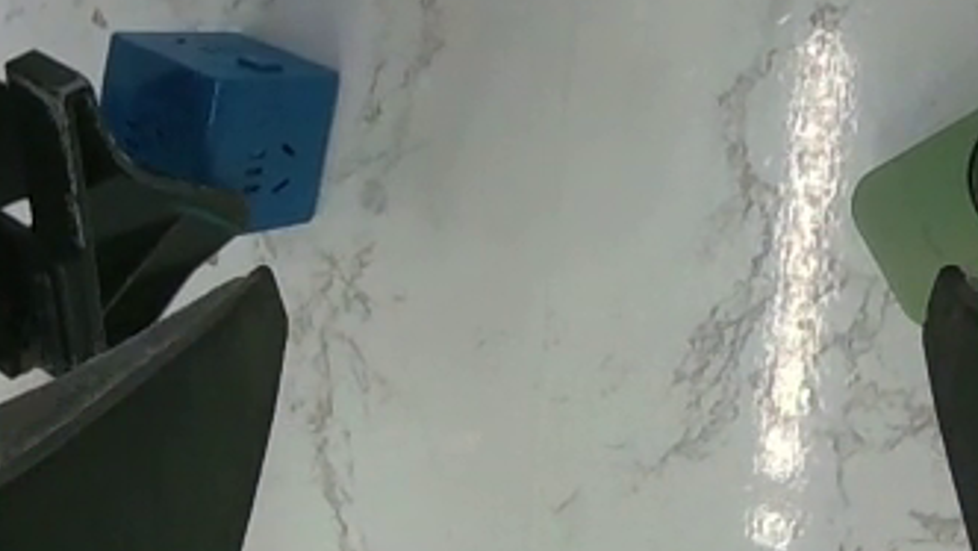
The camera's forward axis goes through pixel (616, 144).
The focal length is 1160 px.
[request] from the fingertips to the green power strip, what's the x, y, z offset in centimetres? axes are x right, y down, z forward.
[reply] (7.9, -0.2, 14.4)
